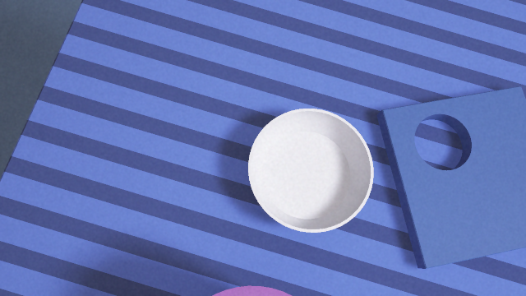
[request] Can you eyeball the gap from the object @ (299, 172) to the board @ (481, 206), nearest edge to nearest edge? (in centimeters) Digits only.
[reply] 2.0
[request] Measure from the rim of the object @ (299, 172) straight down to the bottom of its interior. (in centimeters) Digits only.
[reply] 1.8
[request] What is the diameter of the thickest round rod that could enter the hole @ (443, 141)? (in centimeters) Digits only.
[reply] 3.7
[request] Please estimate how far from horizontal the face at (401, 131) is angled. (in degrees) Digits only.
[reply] 0
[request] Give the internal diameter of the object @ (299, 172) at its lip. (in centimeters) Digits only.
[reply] 7.0
